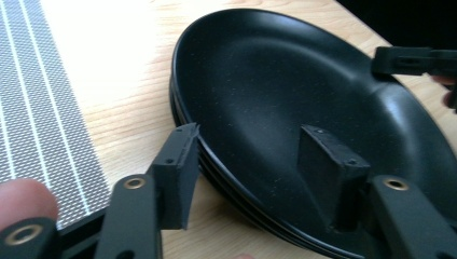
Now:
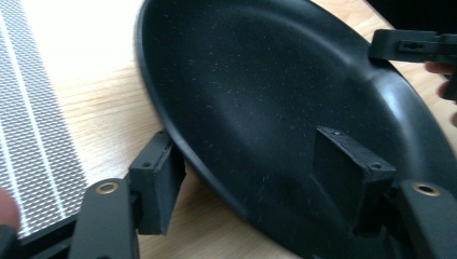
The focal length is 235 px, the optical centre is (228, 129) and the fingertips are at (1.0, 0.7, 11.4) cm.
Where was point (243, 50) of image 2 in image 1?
[255, 74]
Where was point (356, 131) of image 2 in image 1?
[360, 138]
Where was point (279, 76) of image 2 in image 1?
[288, 94]
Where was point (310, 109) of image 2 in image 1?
[317, 122]
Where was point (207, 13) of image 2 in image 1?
[224, 46]
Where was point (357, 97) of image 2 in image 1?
[361, 108]
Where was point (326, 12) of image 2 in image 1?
[330, 35]
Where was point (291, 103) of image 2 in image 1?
[299, 117]
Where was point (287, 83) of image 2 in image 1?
[295, 100]
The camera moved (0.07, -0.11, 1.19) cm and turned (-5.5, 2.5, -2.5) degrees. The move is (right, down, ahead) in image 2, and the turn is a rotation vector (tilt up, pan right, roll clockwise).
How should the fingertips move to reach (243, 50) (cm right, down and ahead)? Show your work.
In image 1: (255, 74)
Lens distortion: small
With the camera's turn undone = (255, 74) rotated by (5.5, -2.5, 2.5) degrees = (248, 51)
Shift in x = 248 - 243 = 5 px, too small to triangulate
Depth by eye ≈ 16.5 cm
Right of the camera = (x - centre x) · depth / focal length = (243 - 228) · 16.5 / 235 = 1.1 cm
Down from the camera = (y - centre y) · depth / focal length = (50 - 129) · 16.5 / 235 = -5.5 cm
Offset = (right, down, depth) - fingertips = (1.1, -5.5, 16.5) - (1.0, 0.7, 11.4) = (0.1, -6.2, 5.1) cm
Would the fingertips close on that exact spot? no
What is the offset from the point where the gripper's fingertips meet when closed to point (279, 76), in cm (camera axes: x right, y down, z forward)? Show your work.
In image 1: (288, 94)
Lens distortion: small
With the camera's turn undone = (288, 94) rotated by (5.5, -2.5, 2.5) degrees = (280, 74)
Shift in y = 74 - 76 = -2 px, too small to triangulate
Depth by eye ≈ 17.1 cm
Right of the camera = (x - centre x) · depth / focal length = (279 - 228) · 17.1 / 235 = 3.7 cm
Down from the camera = (y - centre y) · depth / focal length = (76 - 129) · 17.1 / 235 = -3.9 cm
Offset = (right, down, depth) - fingertips = (3.7, -3.9, 17.1) - (1.0, 0.7, 11.4) = (2.7, -4.6, 5.7) cm
Would the fingertips close on that exact spot? no
